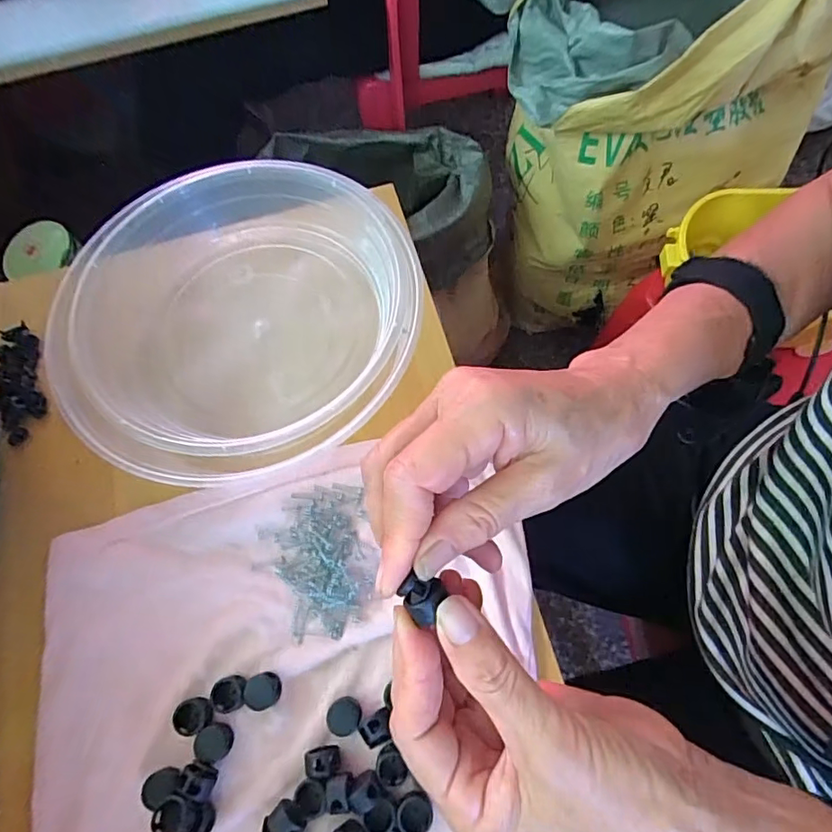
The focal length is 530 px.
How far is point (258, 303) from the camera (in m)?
0.320
